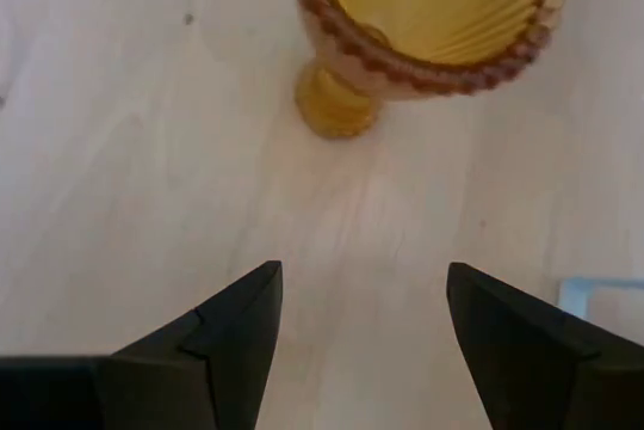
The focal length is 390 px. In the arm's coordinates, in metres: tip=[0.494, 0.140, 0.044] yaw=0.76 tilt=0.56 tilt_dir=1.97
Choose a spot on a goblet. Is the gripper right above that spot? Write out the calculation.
Goblet: at (381, 54)
Spot straight below the gripper: (332, 277)
Gap right in the image ≈ -0.002 m
Gap up in the image ≈ 0.057 m
Image right, in the arm's axes = (cos(yaw), sin(yaw)) = (cos(0.76), sin(0.76)) = (0.725, 0.689)
Image up, in the arm's axes = (-sin(yaw), cos(yaw)) = (-0.689, 0.725)
Move = gap right × image right + gap up × image up = -0.002 × (0.725, 0.689) + 0.057 × (-0.689, 0.725) = (-0.041, 0.040) m
Target = tip + move = (0.494, 0.140) + (-0.041, 0.040) = (0.453, 0.180) m
Distance to move = √((-0.041)² + 0.040²) = 0.057 m
Lined up (within 0.02 m)? 0.057 ≥ 0.02, so no
